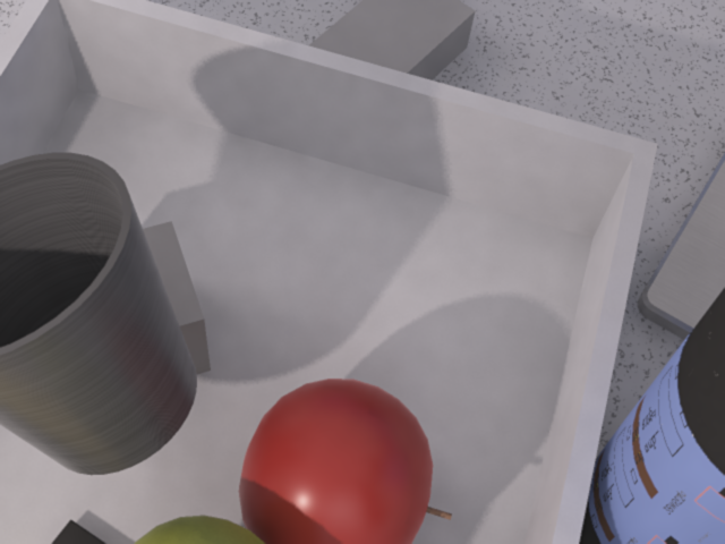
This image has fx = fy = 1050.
Operator: Find the distance between the surface at (705, 492) and the camera. Give it in cm.
Robot: 33.4 cm
Operator: Which is the more faraway one, the surface at (404, 204) or the surface at (69, 296)?
Robot: The surface at (404, 204)
Operator: Measure how far the surface at (48, 436) and the cup located at (107, 341) are from each other. Give it in cm.
Robot: 4.9 cm
Operator: Measure how far the surface at (272, 265) and the surface at (623, 491) are from each other. Give it in cm.
Robot: 20.8 cm
